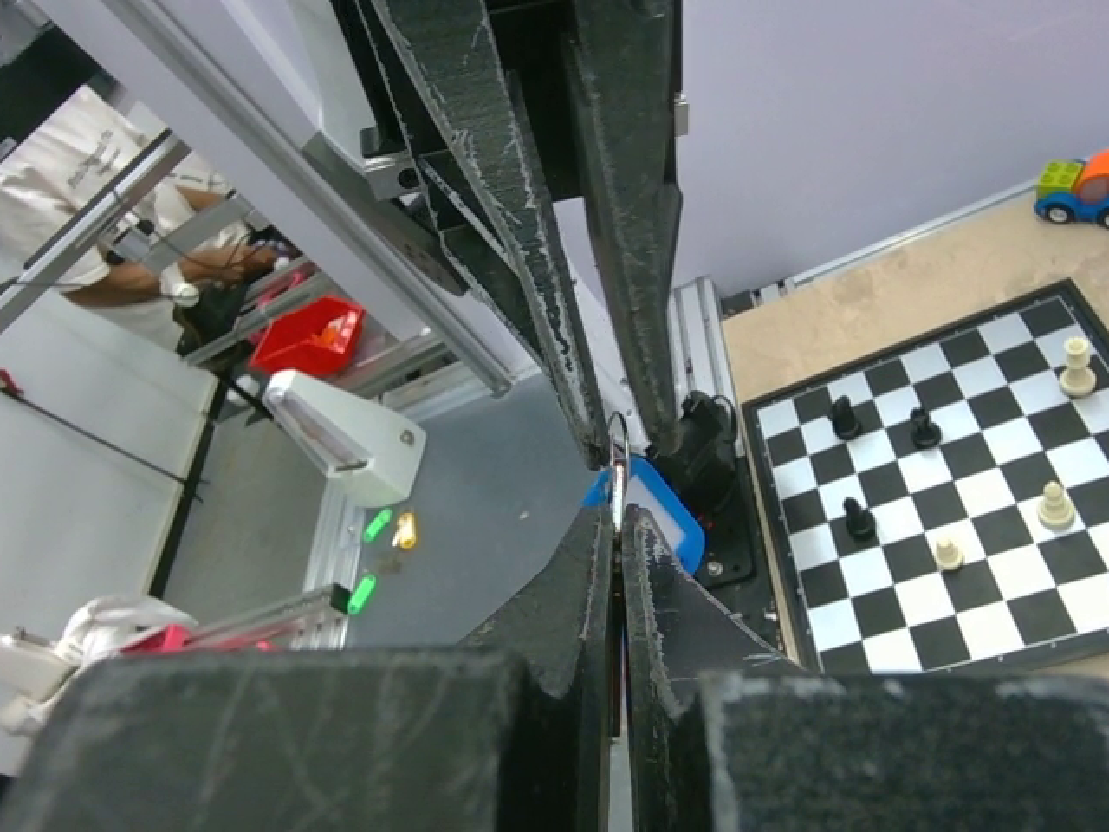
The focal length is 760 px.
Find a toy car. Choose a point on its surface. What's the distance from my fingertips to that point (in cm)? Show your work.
Where the fingertips would meet: at (615, 559), depth ≈ 14.8 cm
Toy car: at (1099, 191), depth ≈ 68.3 cm
Forward = object depth - fingertip depth = 68.3 - 14.8 = 53.5 cm
Right of the fingertips ≈ 43.7 cm
Down from the fingertips ≈ -24.1 cm
Total distance = √(forward² + right² + down²) = √(53.5² + 43.7² + (-24.1)²) = 73.2 cm
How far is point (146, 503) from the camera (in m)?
2.60
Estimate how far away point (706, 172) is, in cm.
81.4
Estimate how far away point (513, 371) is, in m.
0.98
